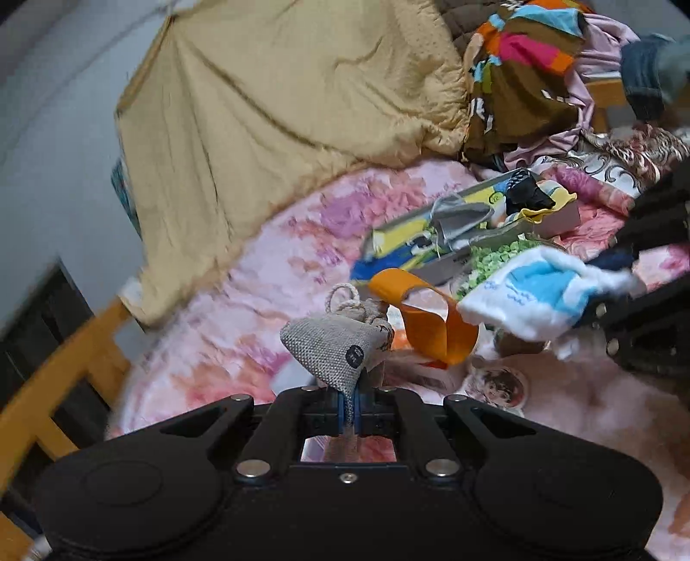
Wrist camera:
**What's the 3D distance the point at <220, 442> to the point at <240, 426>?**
About 0.6 inches

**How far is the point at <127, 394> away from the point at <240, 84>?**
About 39.0 inches

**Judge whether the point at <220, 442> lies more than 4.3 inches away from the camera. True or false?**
False

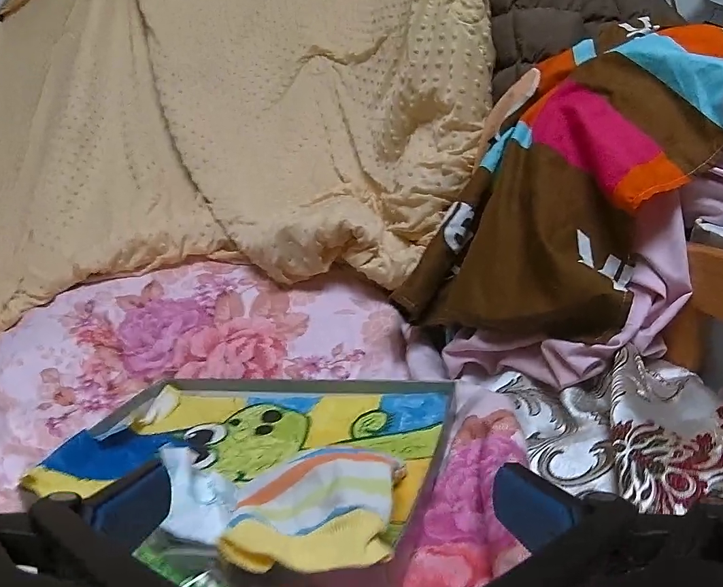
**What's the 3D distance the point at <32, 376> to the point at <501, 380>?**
About 23.2 inches

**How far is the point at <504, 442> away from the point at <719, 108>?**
About 14.3 inches

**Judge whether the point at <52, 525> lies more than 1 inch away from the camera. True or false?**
True

